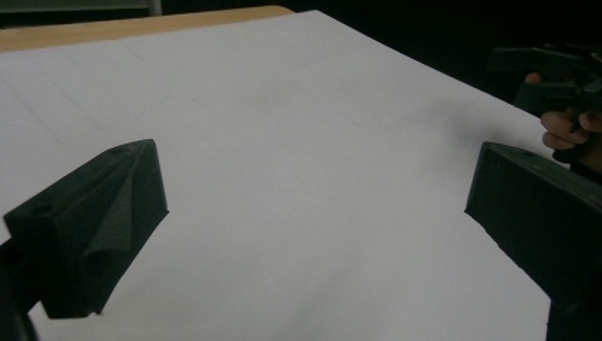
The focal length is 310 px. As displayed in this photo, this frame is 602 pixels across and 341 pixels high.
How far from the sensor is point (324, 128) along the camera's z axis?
0.32 metres

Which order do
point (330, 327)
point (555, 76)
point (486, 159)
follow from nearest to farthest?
point (486, 159)
point (330, 327)
point (555, 76)

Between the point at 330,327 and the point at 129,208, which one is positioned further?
the point at 330,327

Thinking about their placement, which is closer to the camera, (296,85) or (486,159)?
(486,159)

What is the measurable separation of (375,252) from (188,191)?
14.3 cm

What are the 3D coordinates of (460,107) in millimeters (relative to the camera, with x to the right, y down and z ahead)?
(236, -92, 449)

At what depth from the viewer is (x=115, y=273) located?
6.8 cm

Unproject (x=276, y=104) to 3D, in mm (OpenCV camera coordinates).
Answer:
(-26, -72, 338)

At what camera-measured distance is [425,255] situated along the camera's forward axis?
23.0 cm

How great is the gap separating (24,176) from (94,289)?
0.20 meters

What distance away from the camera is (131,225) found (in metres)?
0.07

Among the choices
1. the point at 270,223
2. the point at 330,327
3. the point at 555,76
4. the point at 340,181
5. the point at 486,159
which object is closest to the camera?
the point at 486,159

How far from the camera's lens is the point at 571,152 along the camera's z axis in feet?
1.02

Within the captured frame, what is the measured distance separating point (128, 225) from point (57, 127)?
23.3 centimetres

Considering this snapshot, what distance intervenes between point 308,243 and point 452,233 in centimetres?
12.5

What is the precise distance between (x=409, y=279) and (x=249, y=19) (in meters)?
0.48

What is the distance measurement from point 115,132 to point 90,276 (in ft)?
0.75

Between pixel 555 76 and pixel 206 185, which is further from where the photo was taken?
pixel 555 76

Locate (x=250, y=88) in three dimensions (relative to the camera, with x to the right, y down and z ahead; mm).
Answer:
(-56, -92, 349)

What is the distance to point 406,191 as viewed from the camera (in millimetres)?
279

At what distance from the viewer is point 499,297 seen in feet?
0.71

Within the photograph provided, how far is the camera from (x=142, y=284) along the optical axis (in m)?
0.17

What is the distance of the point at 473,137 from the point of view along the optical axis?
0.39 meters
